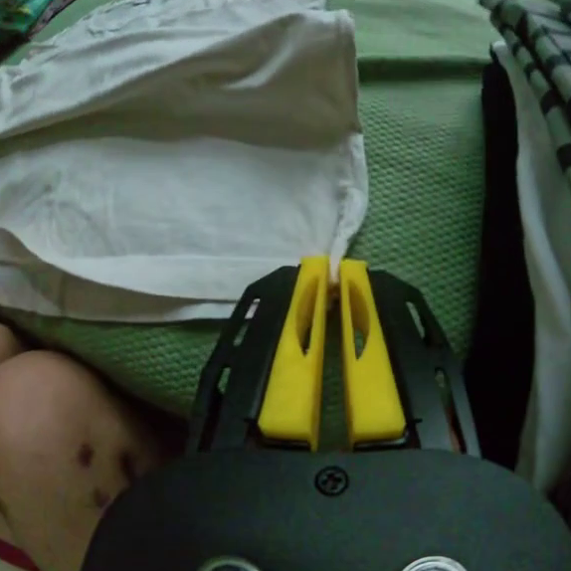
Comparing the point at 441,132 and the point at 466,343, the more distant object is the point at 441,132.
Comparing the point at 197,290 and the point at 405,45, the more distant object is the point at 405,45.
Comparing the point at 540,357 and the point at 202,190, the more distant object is the point at 202,190.
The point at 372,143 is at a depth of 198 mm.
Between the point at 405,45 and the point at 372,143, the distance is 165 mm.
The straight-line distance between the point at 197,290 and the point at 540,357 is 186 mm.
